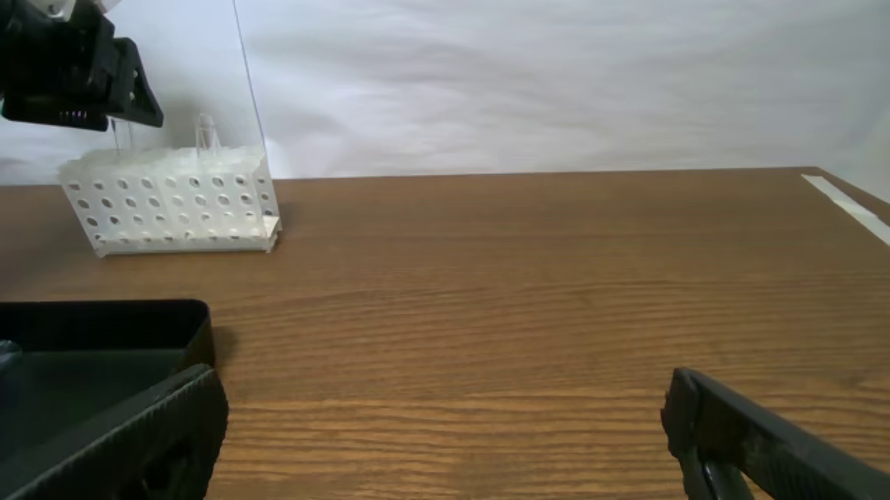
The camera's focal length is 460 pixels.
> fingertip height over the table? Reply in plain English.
The tips are 170 millimeters up.
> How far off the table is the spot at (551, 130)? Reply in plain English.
It's 60 millimeters up.
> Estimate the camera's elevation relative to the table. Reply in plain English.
The camera is at 250 millimeters.
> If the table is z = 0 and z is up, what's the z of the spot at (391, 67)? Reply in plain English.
Its height is 141 millimeters.
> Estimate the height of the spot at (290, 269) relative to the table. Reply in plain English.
It's 0 millimeters up.
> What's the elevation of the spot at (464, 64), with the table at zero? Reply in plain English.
Its height is 145 millimeters.
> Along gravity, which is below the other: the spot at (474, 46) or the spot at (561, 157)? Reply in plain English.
It's the spot at (561, 157).
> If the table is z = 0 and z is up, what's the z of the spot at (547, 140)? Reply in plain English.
It's 46 millimeters up.
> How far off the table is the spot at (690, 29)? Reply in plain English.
It's 181 millimeters up.
